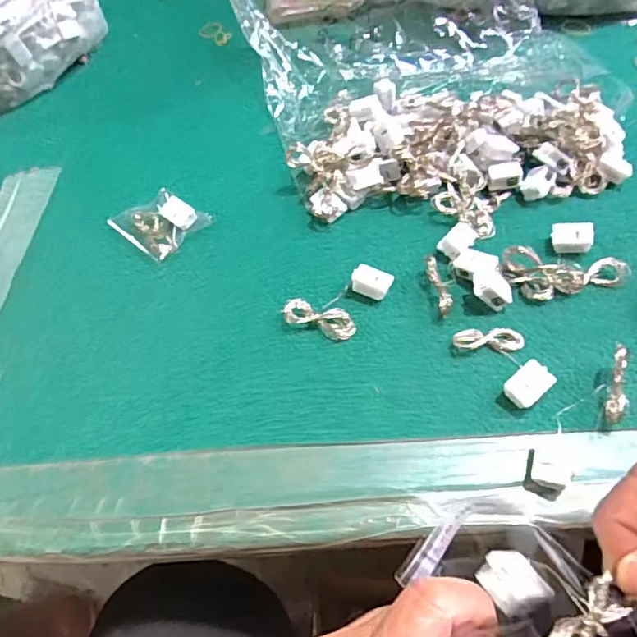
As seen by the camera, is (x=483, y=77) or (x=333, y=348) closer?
(x=333, y=348)

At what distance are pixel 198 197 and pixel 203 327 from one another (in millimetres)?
142

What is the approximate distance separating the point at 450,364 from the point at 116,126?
41.9cm

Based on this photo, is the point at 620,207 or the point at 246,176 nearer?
the point at 620,207

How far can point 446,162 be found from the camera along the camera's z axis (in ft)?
1.44

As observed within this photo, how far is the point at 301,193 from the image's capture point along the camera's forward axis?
465 millimetres

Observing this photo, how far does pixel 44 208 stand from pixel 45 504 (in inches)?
10.70

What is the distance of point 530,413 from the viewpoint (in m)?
0.33

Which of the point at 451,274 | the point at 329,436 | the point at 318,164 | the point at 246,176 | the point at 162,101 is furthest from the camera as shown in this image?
the point at 162,101

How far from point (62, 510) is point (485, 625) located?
25.0 centimetres

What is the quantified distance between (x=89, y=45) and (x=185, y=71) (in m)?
0.12

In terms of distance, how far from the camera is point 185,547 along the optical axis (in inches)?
12.11

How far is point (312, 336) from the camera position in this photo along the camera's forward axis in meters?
0.38

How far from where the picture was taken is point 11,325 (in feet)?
1.32

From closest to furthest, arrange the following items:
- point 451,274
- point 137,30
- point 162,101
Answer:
1. point 451,274
2. point 162,101
3. point 137,30

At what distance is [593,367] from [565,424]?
49 millimetres

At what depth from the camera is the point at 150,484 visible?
0.33 m

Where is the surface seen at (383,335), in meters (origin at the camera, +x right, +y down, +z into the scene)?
(0.046, 0.012, 0.376)

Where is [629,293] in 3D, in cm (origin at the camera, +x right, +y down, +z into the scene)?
(22.1, -1.8, 37.9)

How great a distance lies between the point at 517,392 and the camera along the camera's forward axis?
33.0 centimetres

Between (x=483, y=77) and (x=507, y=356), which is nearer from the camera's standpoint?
(x=507, y=356)

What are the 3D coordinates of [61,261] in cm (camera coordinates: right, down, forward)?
(-21.1, -4.7, 43.6)

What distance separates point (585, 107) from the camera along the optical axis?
1.422 feet
